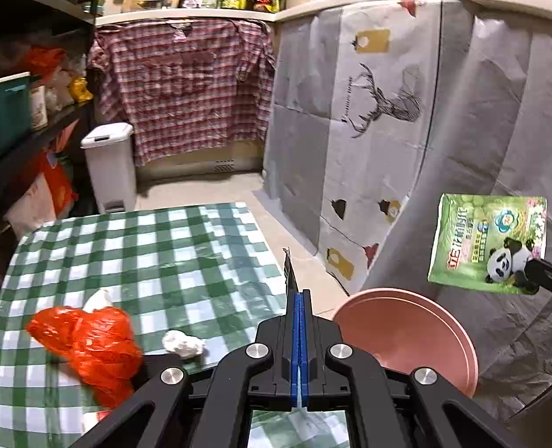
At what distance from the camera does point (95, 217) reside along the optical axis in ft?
1.495

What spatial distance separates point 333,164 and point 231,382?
72.7cm

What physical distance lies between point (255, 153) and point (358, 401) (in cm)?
141.6

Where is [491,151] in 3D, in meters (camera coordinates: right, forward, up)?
(0.341, 0.323, 0.120)

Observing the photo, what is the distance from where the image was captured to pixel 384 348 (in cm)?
46.8

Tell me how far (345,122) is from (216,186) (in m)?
0.810

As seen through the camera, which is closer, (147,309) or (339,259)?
(147,309)

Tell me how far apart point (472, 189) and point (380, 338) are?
324 millimetres

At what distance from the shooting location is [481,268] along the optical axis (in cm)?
19.5

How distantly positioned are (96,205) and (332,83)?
1.000 meters

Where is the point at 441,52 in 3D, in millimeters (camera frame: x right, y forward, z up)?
(296, 358, 323)

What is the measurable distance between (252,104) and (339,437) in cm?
129.4

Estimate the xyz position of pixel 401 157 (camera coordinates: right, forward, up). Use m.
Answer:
(0.264, 0.519, 0.144)

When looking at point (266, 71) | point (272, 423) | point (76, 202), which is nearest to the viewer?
point (272, 423)

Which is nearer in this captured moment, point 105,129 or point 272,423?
point 272,423

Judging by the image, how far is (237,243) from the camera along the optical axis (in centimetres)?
44.1

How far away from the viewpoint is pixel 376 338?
1.512ft

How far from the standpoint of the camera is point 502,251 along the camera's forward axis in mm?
178

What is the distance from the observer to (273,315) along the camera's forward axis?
1.069ft

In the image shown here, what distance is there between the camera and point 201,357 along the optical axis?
0.265 m

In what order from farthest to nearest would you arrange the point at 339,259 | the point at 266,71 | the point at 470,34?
the point at 266,71 → the point at 339,259 → the point at 470,34

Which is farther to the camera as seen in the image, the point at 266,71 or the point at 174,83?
the point at 266,71

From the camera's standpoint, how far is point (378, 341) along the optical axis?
18.25 inches
